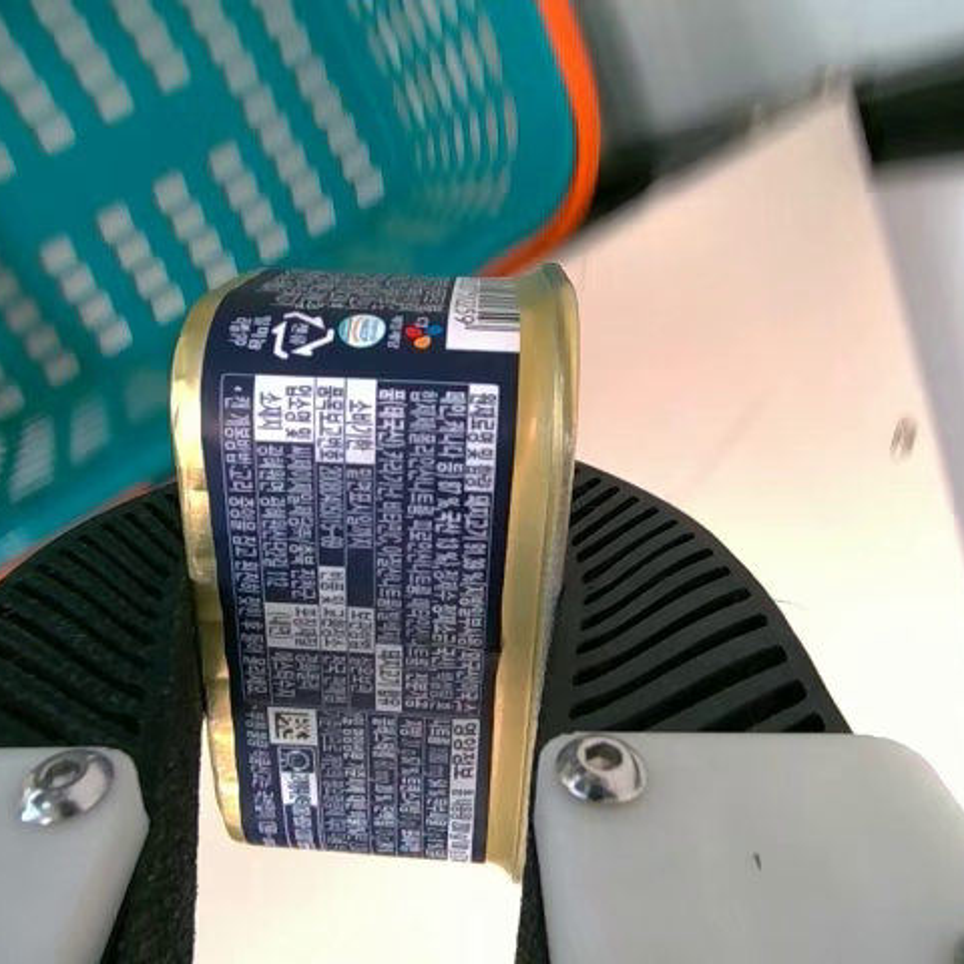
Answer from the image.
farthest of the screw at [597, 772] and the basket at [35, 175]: The basket
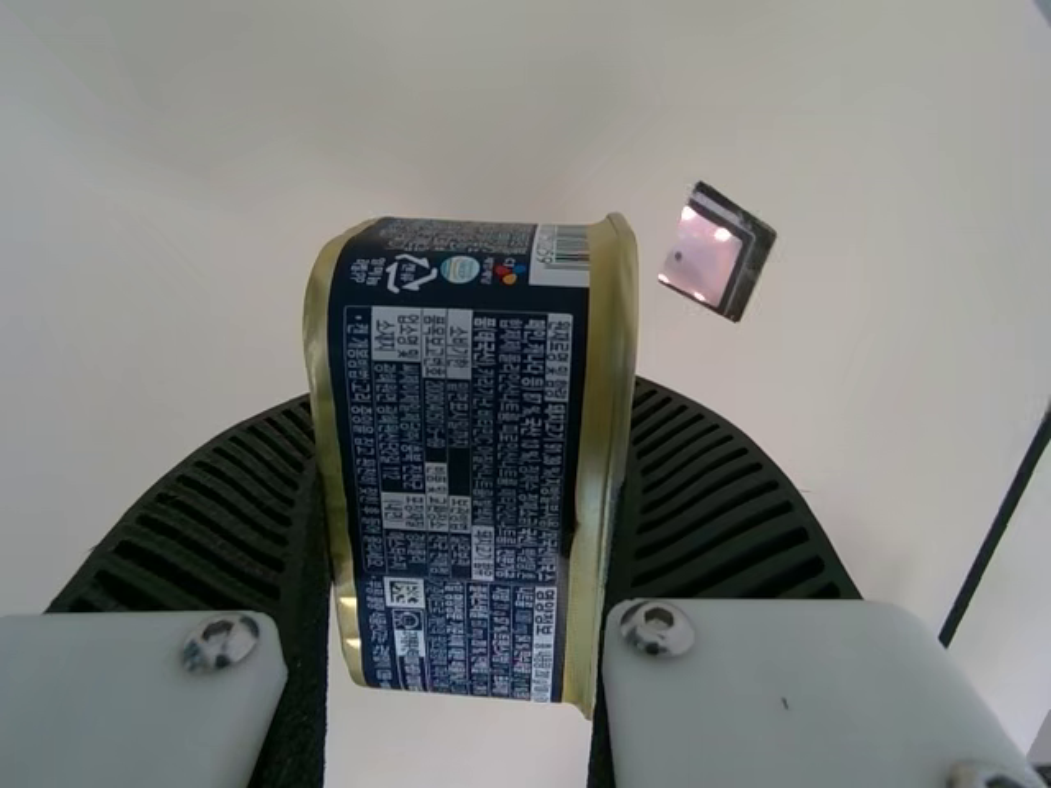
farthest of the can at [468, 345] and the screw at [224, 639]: The can
